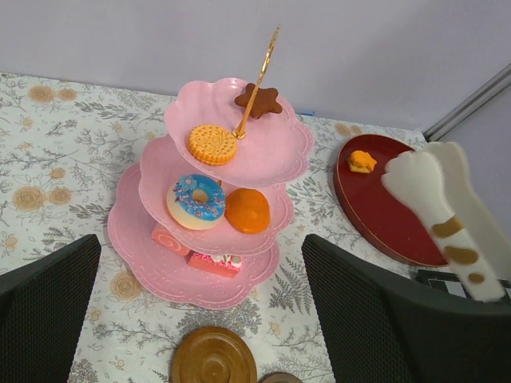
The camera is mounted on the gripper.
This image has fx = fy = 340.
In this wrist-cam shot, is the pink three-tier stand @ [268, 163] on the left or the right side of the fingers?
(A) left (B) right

(B) right

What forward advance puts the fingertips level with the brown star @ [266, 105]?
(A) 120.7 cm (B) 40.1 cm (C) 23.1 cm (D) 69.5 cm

(C) 23.1 cm

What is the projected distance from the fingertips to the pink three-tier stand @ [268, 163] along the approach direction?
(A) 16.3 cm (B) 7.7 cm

(A) 16.3 cm

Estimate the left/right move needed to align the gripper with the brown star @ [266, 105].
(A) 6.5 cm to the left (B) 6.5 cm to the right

(B) 6.5 cm to the right

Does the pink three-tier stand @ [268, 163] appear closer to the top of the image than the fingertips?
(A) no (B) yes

(B) yes

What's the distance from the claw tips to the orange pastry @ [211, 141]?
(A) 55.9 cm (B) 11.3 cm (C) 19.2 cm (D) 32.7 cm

(C) 19.2 cm

